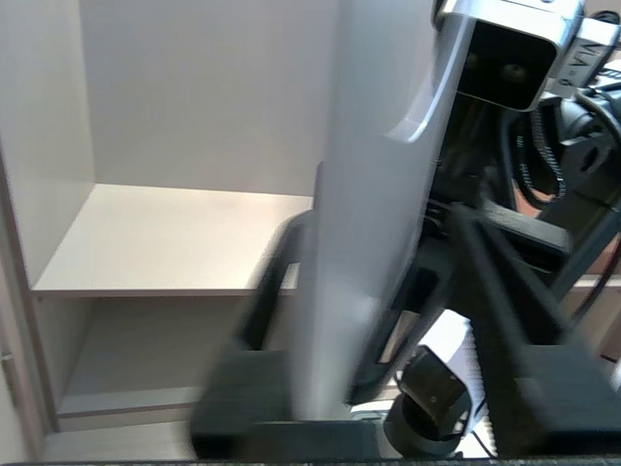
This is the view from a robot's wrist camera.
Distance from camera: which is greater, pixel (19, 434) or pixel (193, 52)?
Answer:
pixel (193, 52)
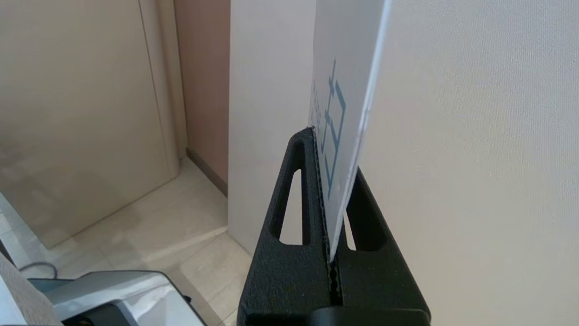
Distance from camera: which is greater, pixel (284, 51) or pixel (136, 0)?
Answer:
pixel (136, 0)
